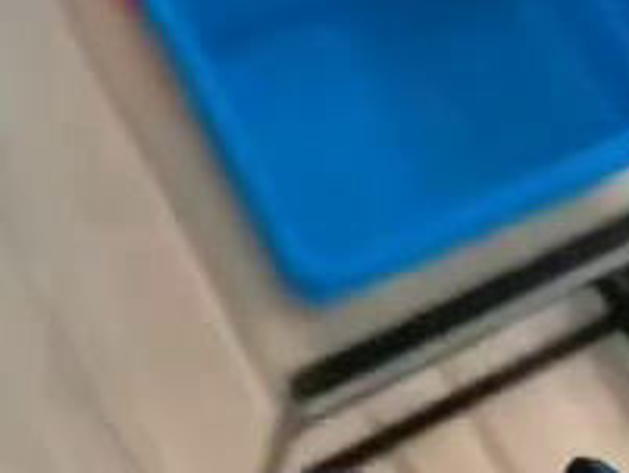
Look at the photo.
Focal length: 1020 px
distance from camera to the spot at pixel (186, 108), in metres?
0.362 m
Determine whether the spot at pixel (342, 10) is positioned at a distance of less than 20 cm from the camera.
nope
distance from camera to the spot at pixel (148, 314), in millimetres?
486 mm
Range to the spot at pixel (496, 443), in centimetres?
48.1 cm
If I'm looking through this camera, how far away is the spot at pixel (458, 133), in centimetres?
36.6 cm
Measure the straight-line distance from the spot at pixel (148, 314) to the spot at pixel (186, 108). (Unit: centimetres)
15.3 cm
